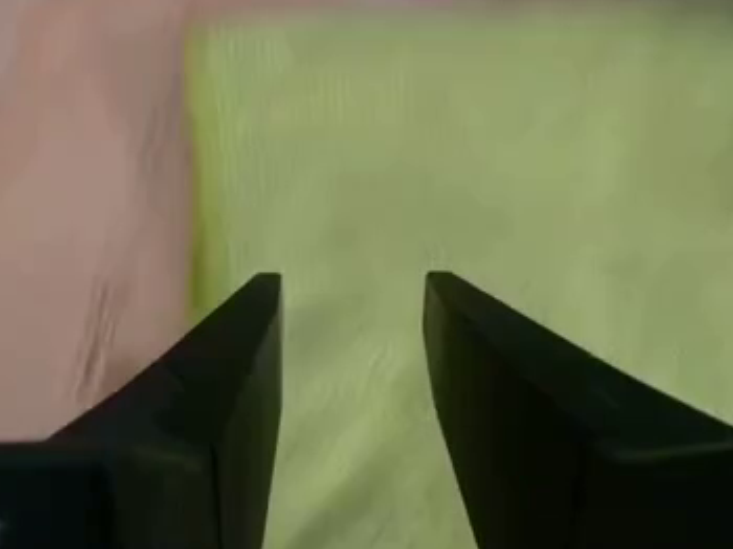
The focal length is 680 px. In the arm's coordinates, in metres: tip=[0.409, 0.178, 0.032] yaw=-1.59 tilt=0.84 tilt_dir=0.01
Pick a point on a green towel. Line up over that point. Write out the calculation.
Green towel: pixel (664, 162)
Spot straight below the gripper: (339, 352)
Offset right in the image: about 0.079 m
Offset up in the image: about 0.046 m
Image right, in the arm's axes = (cos(yaw), sin(yaw)) = (cos(-1.59), sin(-1.59)) = (-0.019, -1.000)
Image up, in the arm's axes = (-sin(yaw), cos(yaw)) = (1.000, -0.019)
Move = offset right * image right + offset up * image up = 0.079 * (-0.019, -1.000) + 0.046 * (1.000, -0.019) = (0.044, -0.080) m
New position = tip + move = (0.409, 0.178) + (0.044, -0.080) = (0.453, 0.098) m
Distance to move = sqrt(0.044^2 + (-0.080)^2) = 0.091 m
Lined up before moving (within 0.02 m)? 0.091 >= 0.02, so no
